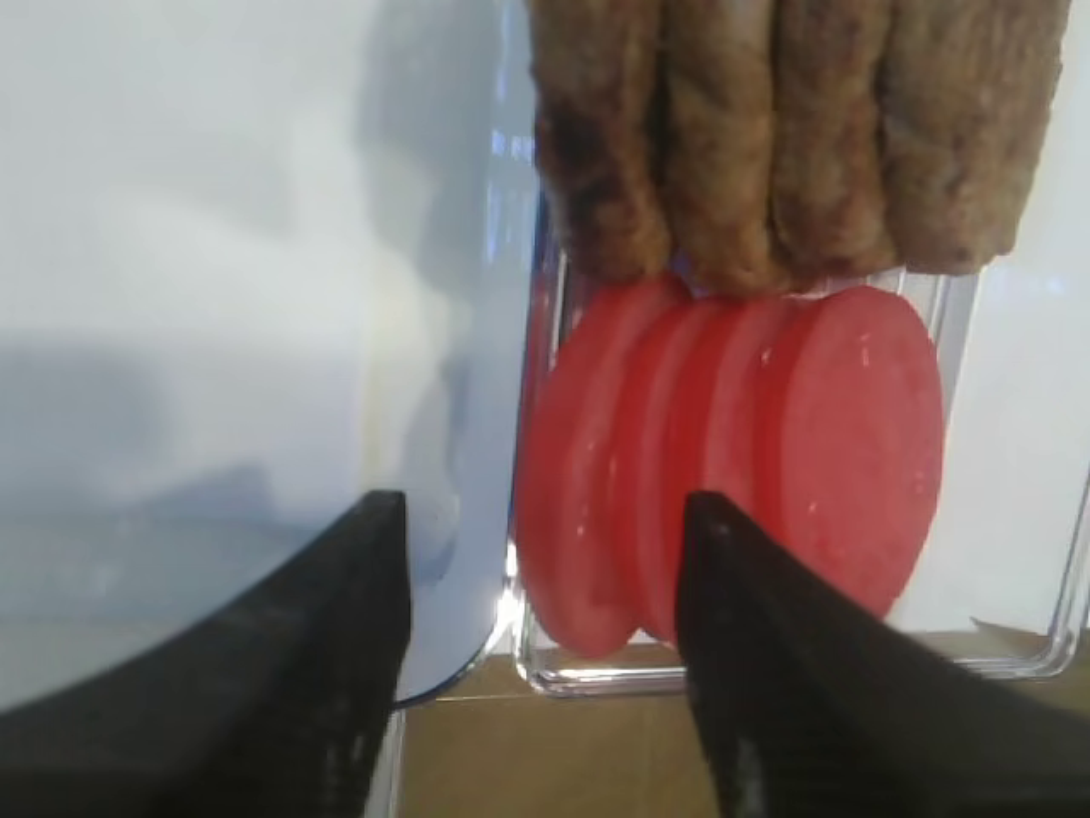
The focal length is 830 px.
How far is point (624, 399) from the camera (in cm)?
15.3
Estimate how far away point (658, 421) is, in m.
0.155
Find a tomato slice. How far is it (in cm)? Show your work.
Pixel: (562, 532)
Opposite edges: (560, 643), (619, 287)
Apparent span = √((619 - 560)² + (643 - 287)²) = 361 px
Physical span ≈ 6.9 cm
Distance = focal length · physical span / apparent span = 830 · 6.9 / 361 = 15.9 cm
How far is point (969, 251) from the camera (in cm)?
16.7
